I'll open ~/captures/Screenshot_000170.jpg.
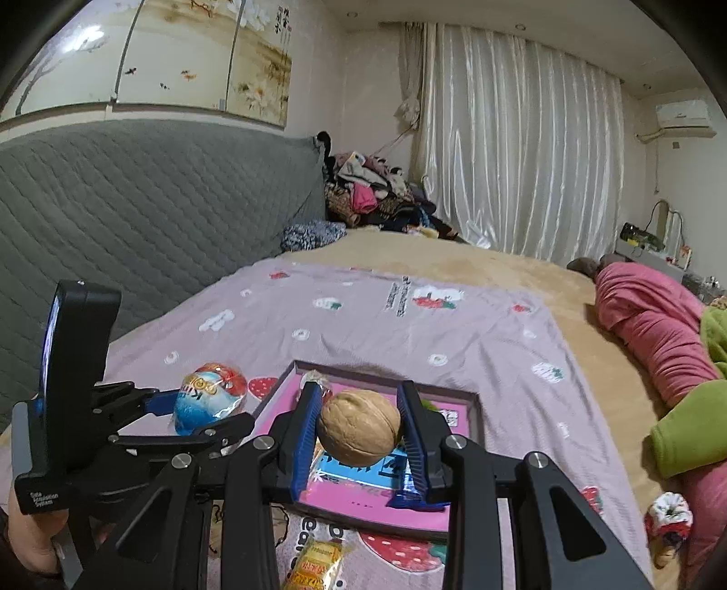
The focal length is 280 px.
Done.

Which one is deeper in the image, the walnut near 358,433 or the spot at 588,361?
the spot at 588,361
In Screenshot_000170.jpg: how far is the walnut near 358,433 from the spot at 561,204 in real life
approximately 2.88 m
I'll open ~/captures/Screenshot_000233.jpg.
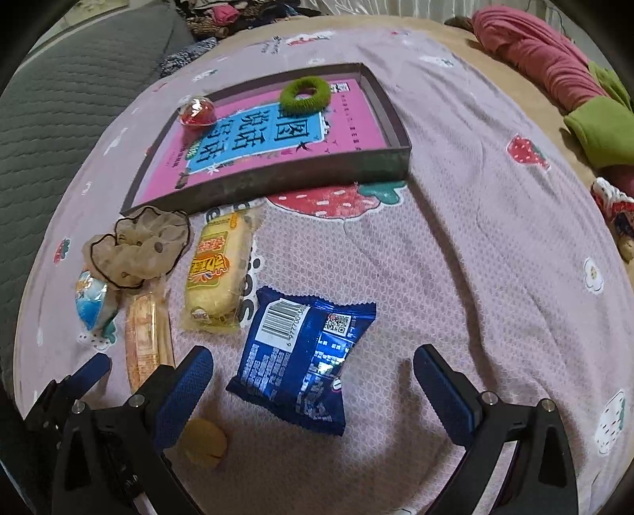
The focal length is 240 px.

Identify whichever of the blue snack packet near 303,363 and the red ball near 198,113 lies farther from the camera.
the red ball
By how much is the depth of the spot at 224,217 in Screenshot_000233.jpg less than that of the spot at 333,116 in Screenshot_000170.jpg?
1.87 m
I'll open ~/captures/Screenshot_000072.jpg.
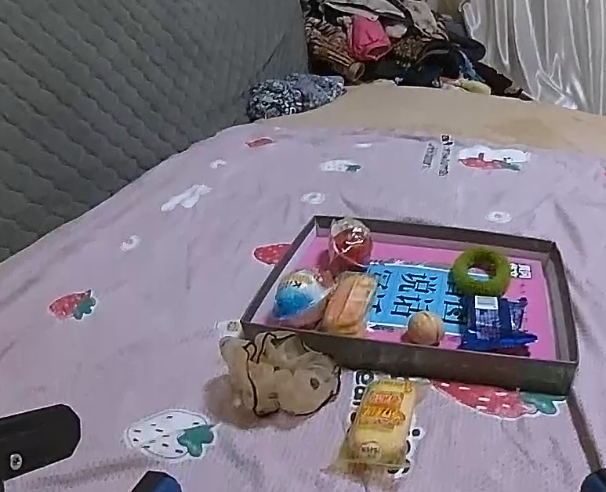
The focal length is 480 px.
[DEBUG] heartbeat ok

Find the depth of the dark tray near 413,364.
approximately 0.39 m
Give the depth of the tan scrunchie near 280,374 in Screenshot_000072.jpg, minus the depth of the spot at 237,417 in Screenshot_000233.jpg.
0.23 m
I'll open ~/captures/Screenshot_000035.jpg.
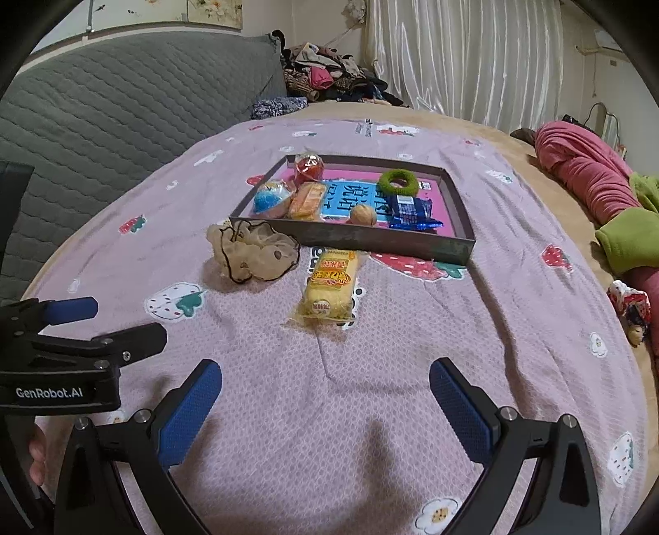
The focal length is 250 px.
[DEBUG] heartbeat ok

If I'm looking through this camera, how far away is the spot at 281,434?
approximately 0.14 m
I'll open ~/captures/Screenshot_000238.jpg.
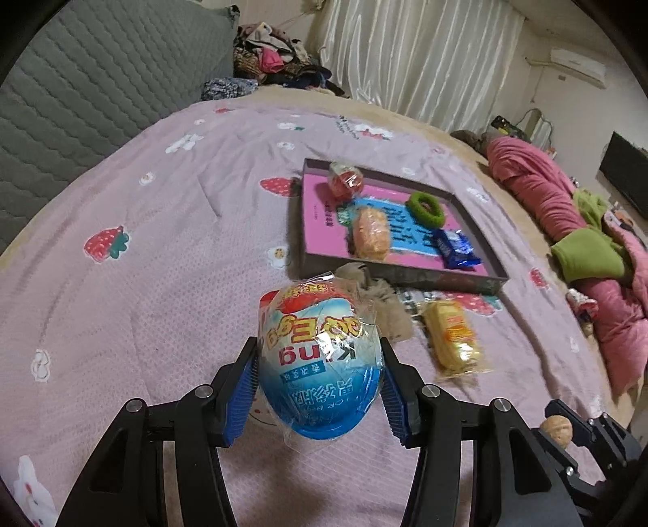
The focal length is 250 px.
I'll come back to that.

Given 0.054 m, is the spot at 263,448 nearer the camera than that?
no
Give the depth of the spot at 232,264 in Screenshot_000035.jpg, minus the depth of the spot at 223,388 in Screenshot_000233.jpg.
0.08 m
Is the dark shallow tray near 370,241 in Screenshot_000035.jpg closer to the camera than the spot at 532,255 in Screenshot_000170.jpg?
yes
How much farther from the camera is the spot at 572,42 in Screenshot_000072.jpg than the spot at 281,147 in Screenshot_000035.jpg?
1.60 m
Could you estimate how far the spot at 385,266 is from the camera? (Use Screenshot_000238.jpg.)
approximately 0.25 m
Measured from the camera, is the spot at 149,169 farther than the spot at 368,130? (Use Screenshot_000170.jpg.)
no
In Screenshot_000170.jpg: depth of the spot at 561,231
approximately 2.08 m
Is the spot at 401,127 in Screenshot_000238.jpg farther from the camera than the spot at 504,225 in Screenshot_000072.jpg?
yes
